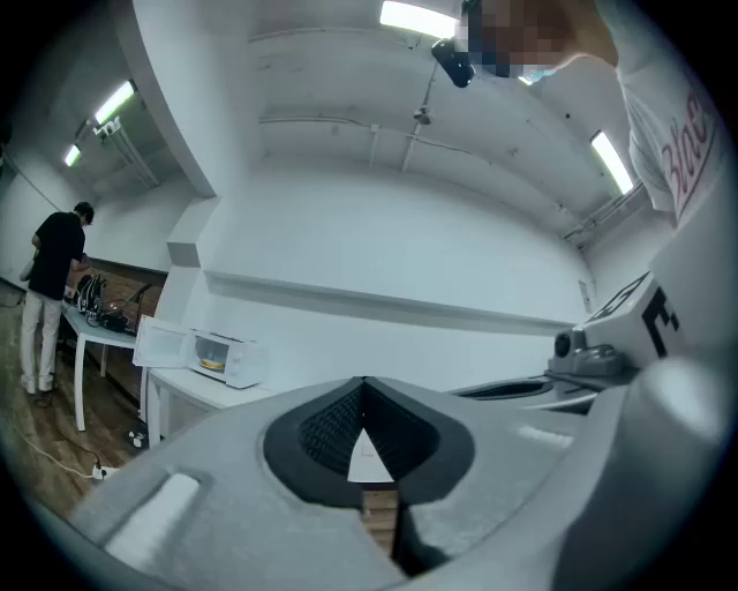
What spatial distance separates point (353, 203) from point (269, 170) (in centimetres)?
115.5

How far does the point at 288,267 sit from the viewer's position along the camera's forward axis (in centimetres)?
124.3

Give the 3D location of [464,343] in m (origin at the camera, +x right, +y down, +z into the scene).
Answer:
(0.833, 0.428, 1.356)

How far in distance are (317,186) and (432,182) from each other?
1.344 m

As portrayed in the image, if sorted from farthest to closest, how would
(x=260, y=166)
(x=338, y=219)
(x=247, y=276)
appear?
1. (x=260, y=166)
2. (x=338, y=219)
3. (x=247, y=276)

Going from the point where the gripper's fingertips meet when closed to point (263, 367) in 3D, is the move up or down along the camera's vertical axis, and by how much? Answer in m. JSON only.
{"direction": "down", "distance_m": 0.461}

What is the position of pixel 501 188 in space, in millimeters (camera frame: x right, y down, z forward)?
(1789, -1407, 1781)

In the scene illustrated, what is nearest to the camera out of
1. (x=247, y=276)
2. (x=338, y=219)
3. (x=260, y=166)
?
(x=247, y=276)

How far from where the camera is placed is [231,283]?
51.28 inches

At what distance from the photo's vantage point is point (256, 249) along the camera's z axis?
4.132 ft

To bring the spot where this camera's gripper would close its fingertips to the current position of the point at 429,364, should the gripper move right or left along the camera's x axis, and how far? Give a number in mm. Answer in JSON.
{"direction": "right", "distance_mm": 482}

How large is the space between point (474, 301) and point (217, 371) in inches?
76.19

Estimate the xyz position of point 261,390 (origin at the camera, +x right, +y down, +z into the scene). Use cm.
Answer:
(-65.7, 60.3, 90.0)

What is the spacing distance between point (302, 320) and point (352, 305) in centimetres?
40.2

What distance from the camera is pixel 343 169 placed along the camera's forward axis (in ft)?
5.607

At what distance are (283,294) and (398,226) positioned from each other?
1154 millimetres

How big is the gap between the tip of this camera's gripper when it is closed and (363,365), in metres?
1.209

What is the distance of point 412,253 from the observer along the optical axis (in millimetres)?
1422

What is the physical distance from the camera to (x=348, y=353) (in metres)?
1.238

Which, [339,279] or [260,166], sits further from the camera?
[260,166]

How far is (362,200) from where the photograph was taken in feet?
5.127

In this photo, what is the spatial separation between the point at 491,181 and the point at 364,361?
2593mm

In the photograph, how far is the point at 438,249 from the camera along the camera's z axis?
1.475 metres

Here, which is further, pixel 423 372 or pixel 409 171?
pixel 409 171

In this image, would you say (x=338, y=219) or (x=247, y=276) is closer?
(x=247, y=276)

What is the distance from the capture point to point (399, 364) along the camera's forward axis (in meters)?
1.251

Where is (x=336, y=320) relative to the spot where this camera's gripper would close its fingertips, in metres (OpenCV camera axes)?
(-0.246, 0.151, 1.200)
